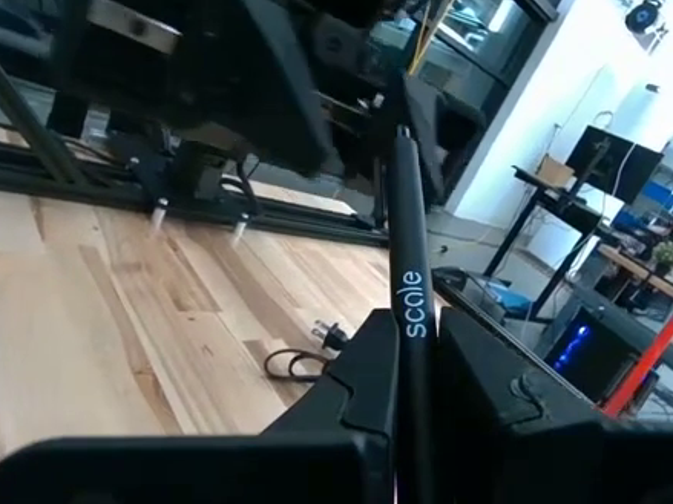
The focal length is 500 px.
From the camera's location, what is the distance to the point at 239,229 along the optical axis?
2.063ft

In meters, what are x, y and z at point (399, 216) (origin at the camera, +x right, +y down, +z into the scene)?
(0.015, -0.008, 0.114)

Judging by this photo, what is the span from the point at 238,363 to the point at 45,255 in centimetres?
18.2

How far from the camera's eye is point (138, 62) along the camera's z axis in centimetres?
18.8

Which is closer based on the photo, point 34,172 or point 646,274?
point 34,172

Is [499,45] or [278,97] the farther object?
[499,45]

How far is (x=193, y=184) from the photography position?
592 millimetres

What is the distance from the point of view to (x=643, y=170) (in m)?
3.00

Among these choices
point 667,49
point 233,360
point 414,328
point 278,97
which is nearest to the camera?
point 414,328

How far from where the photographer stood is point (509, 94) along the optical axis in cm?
520.0

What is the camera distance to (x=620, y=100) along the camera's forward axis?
197.60 inches

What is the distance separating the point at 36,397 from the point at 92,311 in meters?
0.10

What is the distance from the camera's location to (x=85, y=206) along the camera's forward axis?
517 millimetres

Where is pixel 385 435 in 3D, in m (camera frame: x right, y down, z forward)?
(0.006, 0.021, 0.058)

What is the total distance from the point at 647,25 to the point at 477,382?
19.358 ft

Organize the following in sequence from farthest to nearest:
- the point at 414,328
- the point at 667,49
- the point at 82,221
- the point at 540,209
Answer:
the point at 667,49 → the point at 540,209 → the point at 82,221 → the point at 414,328

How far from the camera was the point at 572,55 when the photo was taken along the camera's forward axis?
4895 mm

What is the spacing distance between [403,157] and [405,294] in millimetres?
42

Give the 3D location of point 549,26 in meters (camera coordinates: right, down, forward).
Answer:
(2.170, -2.293, 4.874)

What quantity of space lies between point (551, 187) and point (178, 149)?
3.18 meters

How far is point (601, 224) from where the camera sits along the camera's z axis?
316.5 cm

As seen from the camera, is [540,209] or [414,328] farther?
[540,209]

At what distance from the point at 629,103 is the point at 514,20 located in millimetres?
1449
